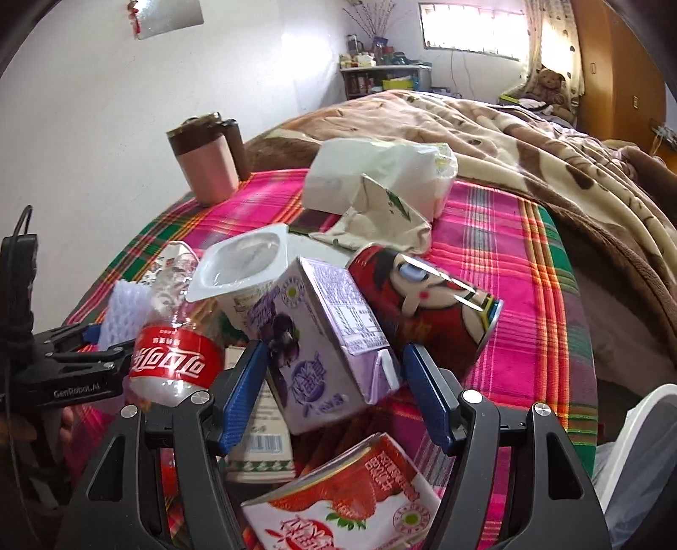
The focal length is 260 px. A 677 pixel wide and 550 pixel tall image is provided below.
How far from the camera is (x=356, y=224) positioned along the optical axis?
0.226 meters

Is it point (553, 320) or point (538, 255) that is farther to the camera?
point (538, 255)

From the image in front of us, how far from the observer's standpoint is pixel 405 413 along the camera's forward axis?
126mm

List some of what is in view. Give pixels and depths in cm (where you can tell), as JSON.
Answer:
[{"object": "yogurt cup", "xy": [246, 262], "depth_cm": 14.8}, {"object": "clear cola bottle", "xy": [178, 360]}, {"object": "strawberry carton", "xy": [347, 499], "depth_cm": 7.5}, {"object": "red can", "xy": [427, 309], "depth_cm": 11.3}, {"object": "brown blanket", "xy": [529, 140], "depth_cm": 50.6}, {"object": "white tissue pack", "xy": [372, 174], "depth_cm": 22.9}]

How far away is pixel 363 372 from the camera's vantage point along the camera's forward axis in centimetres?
9.6

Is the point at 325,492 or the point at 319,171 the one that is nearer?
the point at 325,492

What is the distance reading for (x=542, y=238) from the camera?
0.199 metres

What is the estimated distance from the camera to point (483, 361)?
0.136m

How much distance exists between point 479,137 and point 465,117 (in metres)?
0.262

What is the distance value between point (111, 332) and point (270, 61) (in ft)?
5.866

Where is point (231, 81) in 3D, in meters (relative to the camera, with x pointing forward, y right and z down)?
(1.050, -0.559, -1.110)

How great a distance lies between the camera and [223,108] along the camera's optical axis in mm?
1102

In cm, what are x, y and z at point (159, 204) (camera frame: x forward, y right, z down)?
(102.7, -83.6, -37.3)

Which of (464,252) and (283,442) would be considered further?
(464,252)

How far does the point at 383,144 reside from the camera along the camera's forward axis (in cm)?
23.4

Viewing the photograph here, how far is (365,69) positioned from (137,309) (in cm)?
239.7

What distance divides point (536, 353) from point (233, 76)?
5.428ft

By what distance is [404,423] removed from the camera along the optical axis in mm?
122
